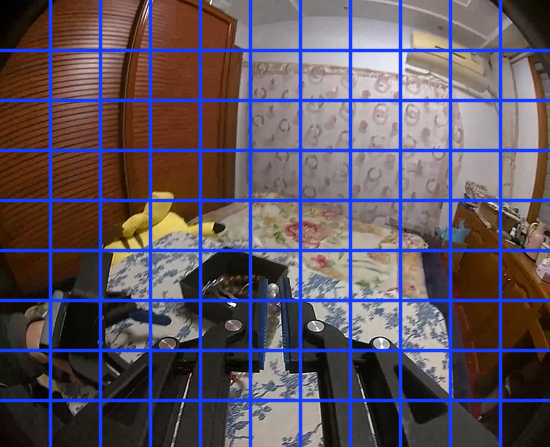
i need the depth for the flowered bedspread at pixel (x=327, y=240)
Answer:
1149 mm
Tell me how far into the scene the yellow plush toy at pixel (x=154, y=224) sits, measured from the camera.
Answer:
705 mm
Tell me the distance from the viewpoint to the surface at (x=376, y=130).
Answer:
1659 mm
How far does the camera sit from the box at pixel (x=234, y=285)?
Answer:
361 mm
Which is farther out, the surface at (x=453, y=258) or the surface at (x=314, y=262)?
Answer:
The surface at (x=453, y=258)
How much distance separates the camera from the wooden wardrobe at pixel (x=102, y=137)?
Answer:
608 mm
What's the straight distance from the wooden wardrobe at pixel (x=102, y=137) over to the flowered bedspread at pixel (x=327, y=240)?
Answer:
1238 mm
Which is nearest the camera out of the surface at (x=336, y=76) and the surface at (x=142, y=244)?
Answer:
The surface at (x=142, y=244)
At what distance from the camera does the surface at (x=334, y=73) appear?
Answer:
1577 mm
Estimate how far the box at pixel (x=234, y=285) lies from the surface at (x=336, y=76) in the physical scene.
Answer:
2136 mm
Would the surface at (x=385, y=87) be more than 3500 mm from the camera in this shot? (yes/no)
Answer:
No
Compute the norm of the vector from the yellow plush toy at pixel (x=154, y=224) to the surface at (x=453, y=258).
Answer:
2025 mm
